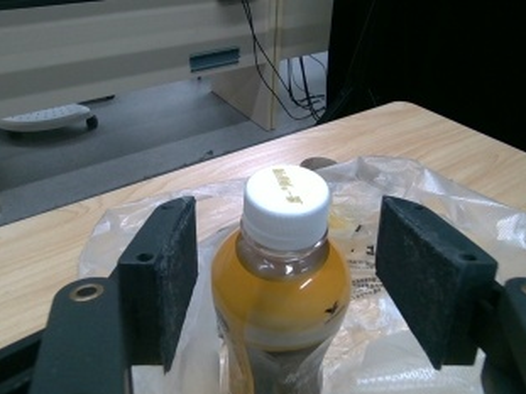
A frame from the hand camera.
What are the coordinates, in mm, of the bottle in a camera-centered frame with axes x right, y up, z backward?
11, -24, -130
